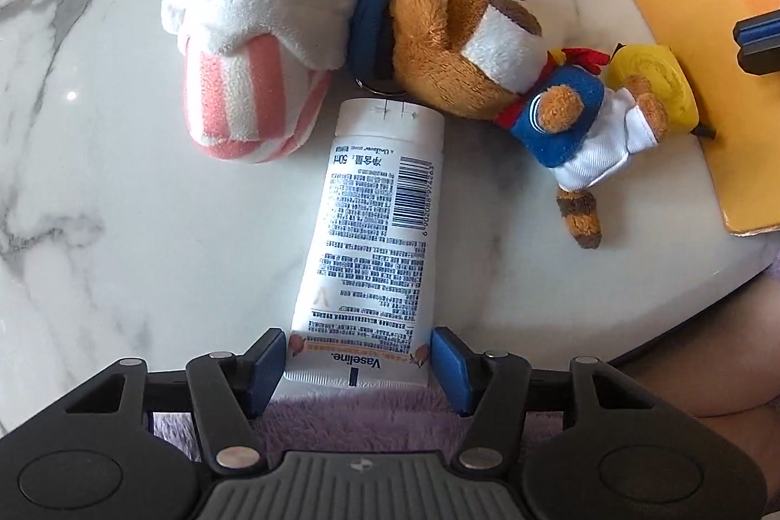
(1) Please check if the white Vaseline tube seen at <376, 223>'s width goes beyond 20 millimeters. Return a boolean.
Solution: true
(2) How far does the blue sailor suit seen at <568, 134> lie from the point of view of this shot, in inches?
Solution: 5
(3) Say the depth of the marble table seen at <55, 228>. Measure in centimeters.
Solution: 16
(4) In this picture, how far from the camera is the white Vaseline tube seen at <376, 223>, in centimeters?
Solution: 13
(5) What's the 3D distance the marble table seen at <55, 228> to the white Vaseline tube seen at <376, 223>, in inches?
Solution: 6
